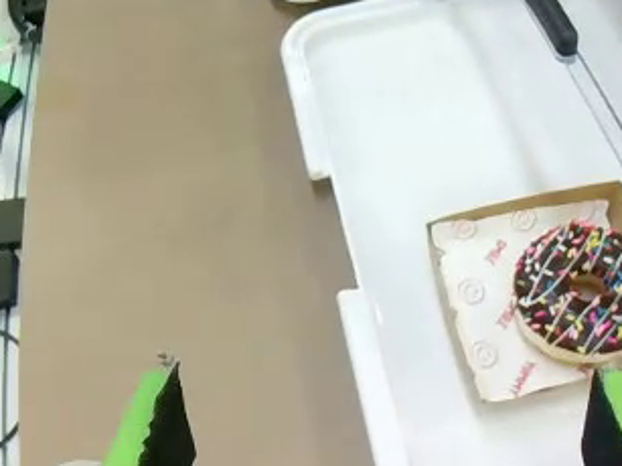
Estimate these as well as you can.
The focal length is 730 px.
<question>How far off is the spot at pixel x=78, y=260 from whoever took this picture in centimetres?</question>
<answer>approximately 55.2 cm</answer>
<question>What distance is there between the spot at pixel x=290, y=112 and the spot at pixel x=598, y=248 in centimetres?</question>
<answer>approximately 27.8 cm</answer>
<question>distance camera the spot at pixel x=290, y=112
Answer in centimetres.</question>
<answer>approximately 60.0 cm</answer>
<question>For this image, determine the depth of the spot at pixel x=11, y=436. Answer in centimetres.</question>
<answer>approximately 63.7 cm</answer>
